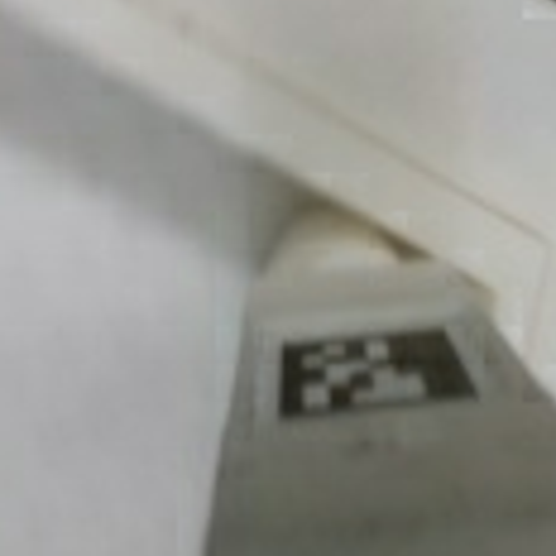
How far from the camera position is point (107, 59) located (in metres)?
0.115

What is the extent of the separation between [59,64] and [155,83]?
32mm

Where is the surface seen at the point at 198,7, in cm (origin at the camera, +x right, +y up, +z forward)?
(-1.2, 2.3, 11.5)

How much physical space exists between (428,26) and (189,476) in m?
0.069

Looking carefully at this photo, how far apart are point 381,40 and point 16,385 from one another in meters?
0.078

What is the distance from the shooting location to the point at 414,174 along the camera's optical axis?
4.72 inches

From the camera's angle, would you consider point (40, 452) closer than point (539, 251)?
No

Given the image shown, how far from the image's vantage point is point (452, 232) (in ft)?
0.398

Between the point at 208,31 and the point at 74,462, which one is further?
the point at 74,462

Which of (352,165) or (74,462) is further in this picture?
(74,462)

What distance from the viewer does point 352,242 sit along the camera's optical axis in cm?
13.1

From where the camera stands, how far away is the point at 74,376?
0.147m

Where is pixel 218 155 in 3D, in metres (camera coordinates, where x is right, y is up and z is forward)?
(-0.011, 0.013, 0.143)

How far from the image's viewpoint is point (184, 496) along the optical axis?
15.1cm

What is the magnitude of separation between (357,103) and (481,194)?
0.073 ft

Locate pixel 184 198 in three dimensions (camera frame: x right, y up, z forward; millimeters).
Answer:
(-17, 8, 144)

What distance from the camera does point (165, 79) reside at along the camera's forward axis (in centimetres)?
11.6

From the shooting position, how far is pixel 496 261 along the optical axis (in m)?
0.122

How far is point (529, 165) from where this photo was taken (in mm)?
121

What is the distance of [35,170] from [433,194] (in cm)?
7.2
